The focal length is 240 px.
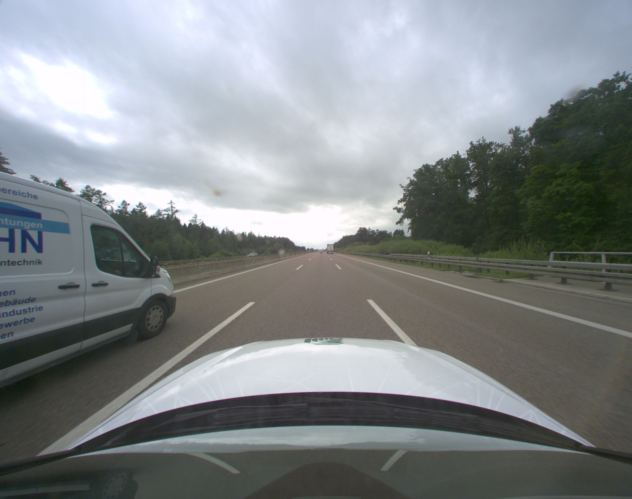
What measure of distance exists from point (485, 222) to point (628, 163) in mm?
42897

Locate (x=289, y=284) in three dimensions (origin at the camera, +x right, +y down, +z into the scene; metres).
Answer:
(-1.41, 1.63, 10.69)

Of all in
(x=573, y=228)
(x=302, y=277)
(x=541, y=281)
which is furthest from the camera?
(x=573, y=228)

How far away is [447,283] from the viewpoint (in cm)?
1020

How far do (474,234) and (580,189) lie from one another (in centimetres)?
4362

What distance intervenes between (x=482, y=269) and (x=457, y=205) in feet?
132

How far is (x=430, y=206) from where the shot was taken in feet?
175

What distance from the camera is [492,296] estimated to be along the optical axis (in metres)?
7.39

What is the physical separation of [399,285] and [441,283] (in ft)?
6.70

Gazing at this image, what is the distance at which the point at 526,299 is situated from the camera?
6.87m

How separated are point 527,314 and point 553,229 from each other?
35.3 metres

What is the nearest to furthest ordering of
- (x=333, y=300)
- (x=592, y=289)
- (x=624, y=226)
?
(x=333, y=300)
(x=592, y=289)
(x=624, y=226)

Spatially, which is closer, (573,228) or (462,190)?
(573,228)

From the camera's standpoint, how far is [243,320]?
17.3 ft

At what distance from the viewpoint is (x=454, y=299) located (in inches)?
276

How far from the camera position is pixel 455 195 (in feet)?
170

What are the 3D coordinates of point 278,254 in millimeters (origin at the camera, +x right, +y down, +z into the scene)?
(-7310, 1036, 41446)

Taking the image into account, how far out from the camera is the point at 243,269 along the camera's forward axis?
19465 millimetres

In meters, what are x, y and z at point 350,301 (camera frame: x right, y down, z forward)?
(0.88, 1.56, 7.02)

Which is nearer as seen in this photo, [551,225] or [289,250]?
[551,225]

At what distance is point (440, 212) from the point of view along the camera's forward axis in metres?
49.7

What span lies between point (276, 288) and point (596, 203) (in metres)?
42.0

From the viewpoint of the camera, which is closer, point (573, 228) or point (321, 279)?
point (321, 279)
